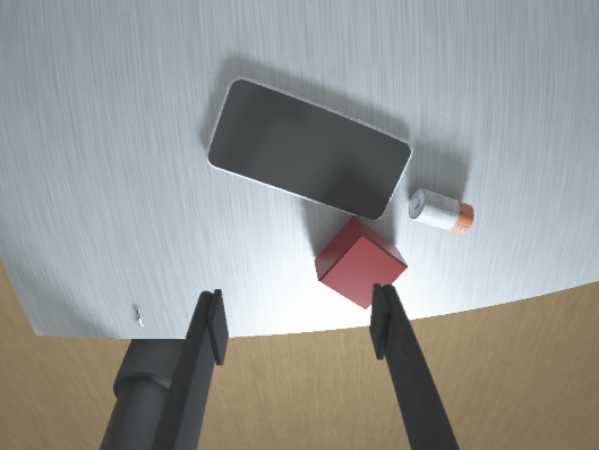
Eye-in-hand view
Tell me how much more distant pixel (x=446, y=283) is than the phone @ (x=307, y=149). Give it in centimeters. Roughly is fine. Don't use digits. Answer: Seven centimetres.
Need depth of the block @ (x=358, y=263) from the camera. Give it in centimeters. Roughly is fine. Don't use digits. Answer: Twenty-nine centimetres.
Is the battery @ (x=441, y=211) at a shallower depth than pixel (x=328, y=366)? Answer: Yes.
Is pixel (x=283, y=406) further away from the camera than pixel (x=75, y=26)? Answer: Yes.
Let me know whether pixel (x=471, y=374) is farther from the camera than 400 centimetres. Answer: No.
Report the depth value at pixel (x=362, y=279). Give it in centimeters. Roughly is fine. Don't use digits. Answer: Twenty-nine centimetres.
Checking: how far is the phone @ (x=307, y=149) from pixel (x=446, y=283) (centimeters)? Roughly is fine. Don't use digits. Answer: Nineteen centimetres.
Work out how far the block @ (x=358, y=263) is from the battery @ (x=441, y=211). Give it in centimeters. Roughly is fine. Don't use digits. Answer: Eight centimetres.
